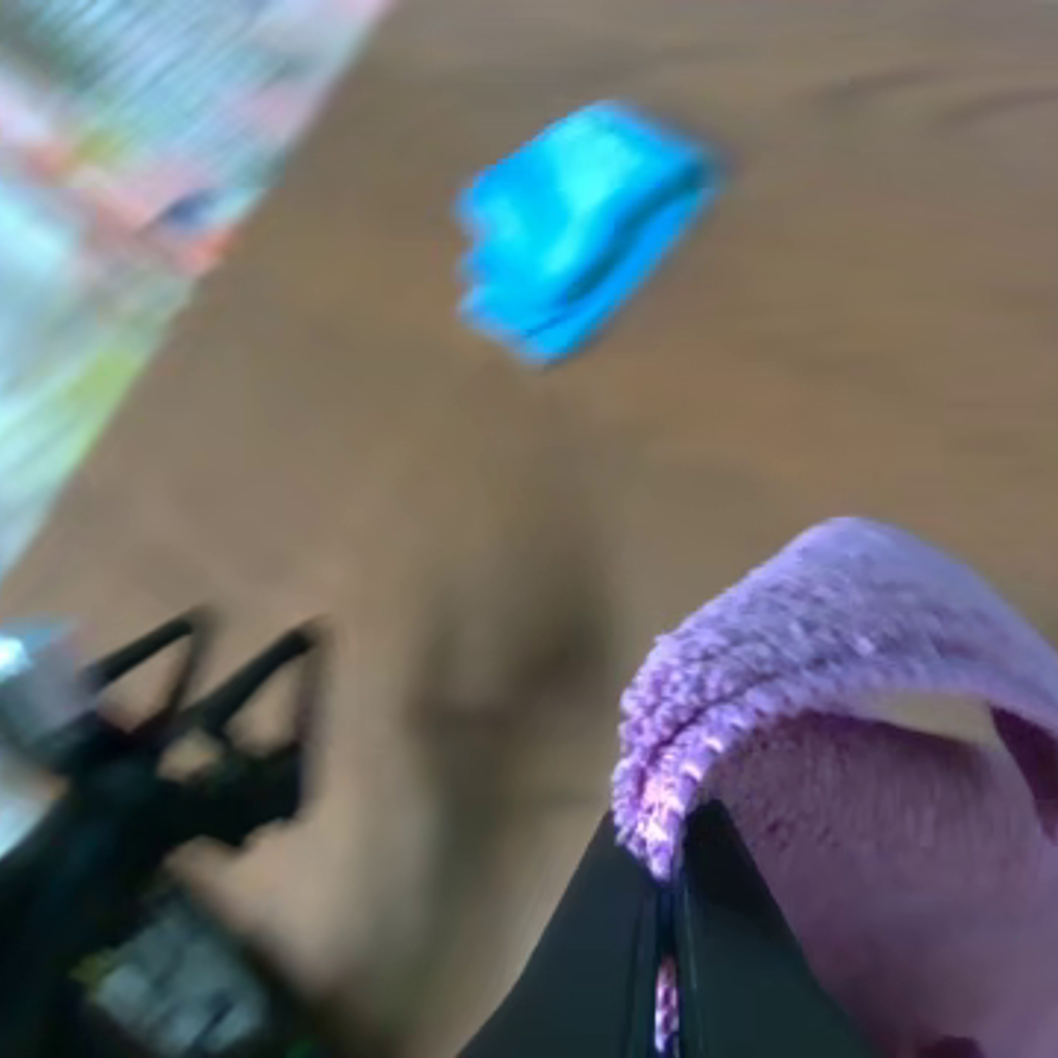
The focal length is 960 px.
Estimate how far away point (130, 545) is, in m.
0.768
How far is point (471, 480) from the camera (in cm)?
62.5
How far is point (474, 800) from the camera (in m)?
0.538
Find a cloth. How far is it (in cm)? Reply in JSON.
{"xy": [580, 210], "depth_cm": 60.1}
